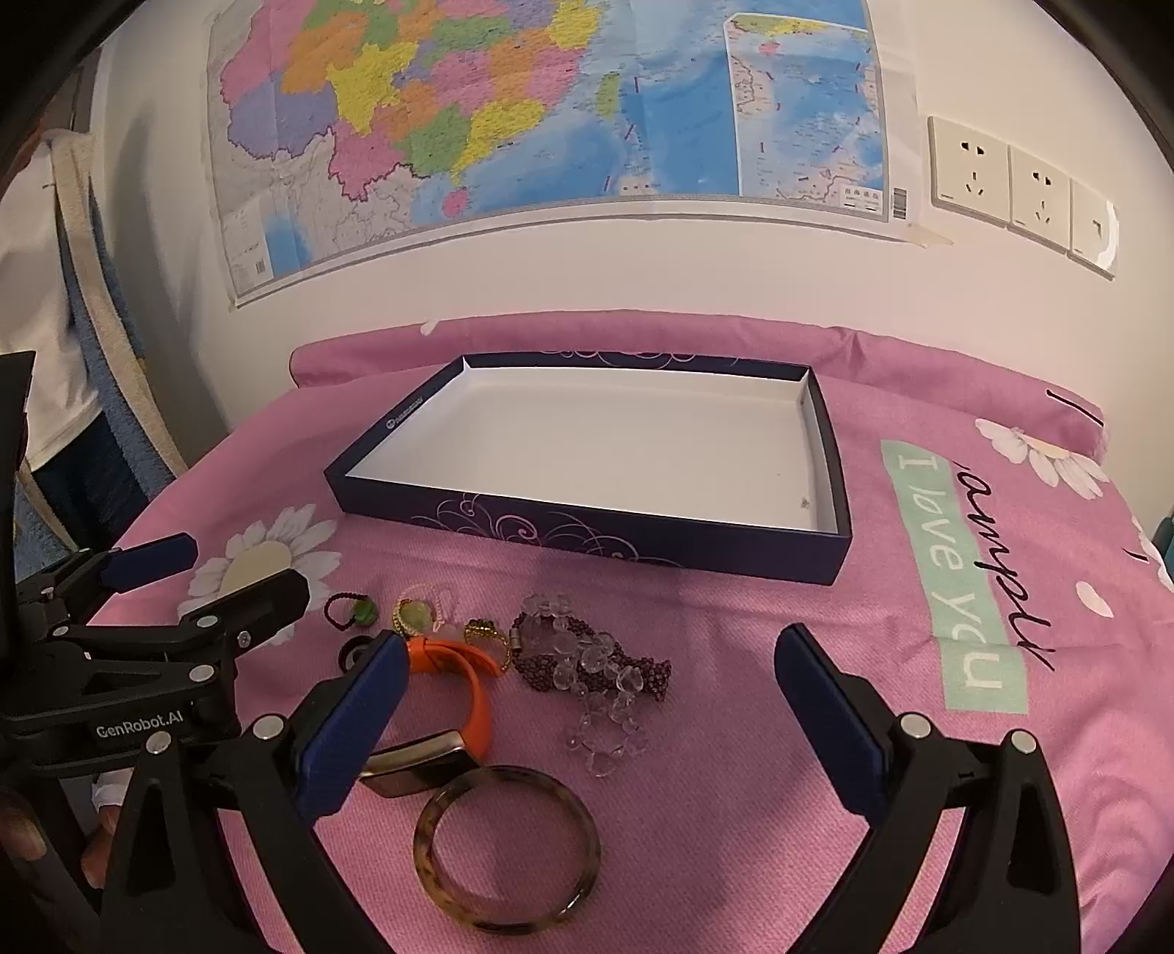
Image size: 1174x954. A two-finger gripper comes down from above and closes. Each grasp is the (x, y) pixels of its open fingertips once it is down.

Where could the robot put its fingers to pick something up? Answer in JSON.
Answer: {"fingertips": [[539, 724], [613, 605]]}

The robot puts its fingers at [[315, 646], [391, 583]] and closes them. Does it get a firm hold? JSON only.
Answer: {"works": true}

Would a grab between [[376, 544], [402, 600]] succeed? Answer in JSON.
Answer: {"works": false, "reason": "misses"}

